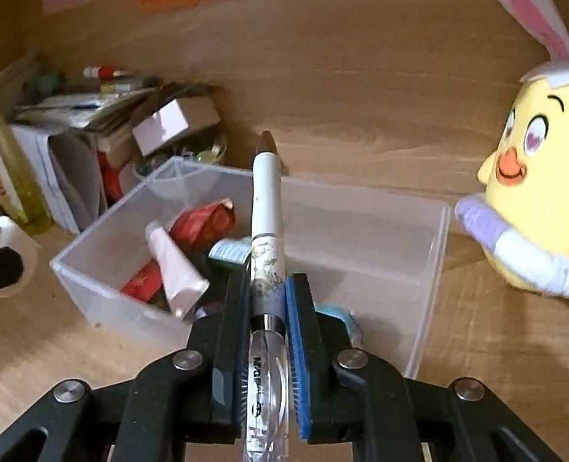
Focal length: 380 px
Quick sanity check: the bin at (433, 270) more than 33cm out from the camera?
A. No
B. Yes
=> A
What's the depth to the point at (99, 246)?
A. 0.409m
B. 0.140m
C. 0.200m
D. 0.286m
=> D
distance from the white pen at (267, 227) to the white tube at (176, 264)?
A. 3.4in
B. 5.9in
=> B
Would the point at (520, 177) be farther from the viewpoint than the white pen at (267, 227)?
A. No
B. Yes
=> B
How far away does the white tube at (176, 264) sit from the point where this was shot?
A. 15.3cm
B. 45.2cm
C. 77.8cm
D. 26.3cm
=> D
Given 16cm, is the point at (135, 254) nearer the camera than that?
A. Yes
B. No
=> B
